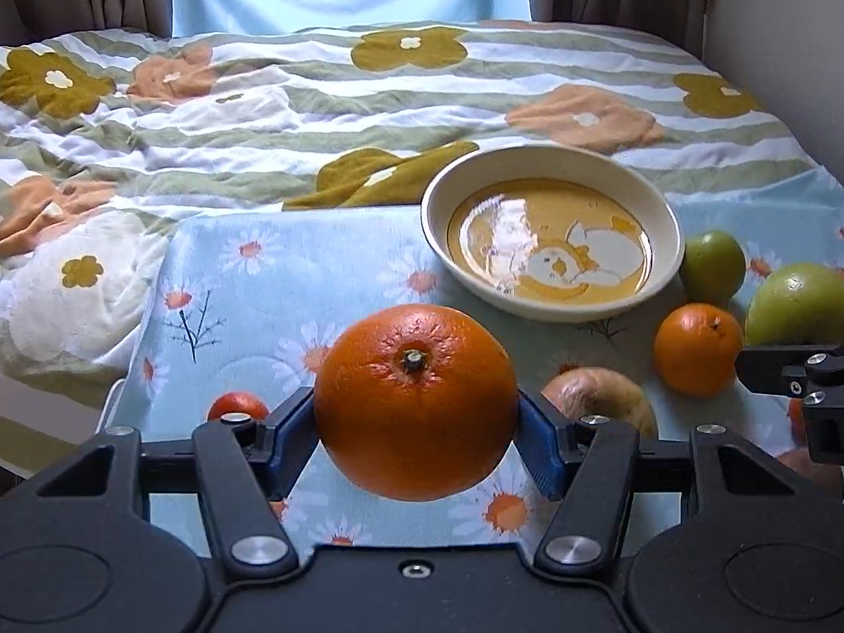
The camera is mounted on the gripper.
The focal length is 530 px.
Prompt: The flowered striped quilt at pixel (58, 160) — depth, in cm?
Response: 88.8 cm

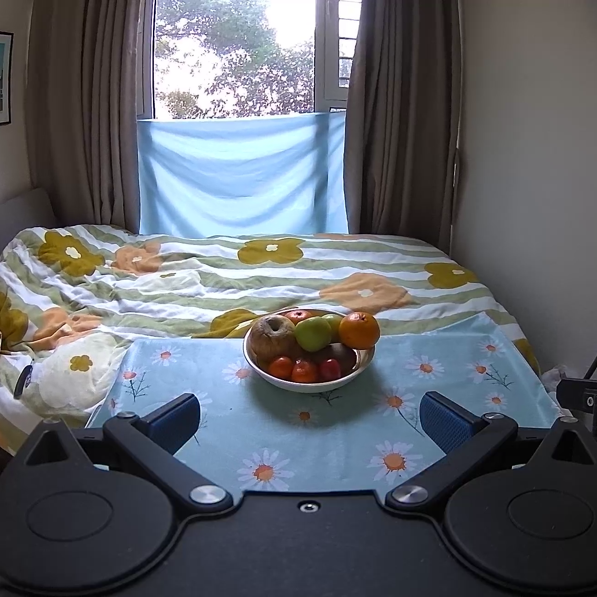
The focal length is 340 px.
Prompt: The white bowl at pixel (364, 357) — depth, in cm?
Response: 50.7 cm

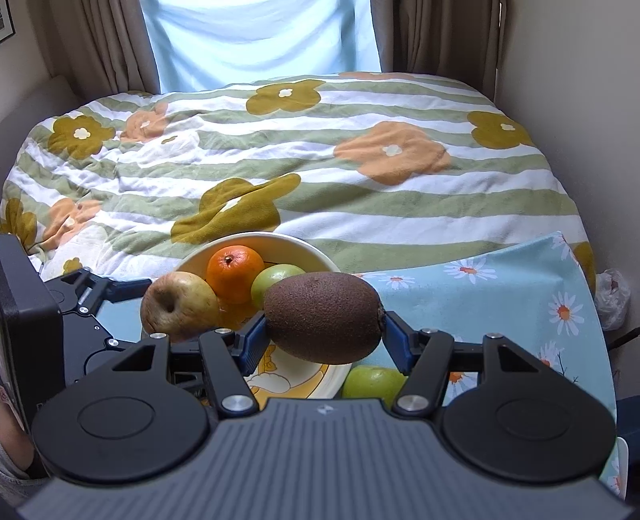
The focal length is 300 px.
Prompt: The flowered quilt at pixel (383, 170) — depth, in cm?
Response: 65.7 cm

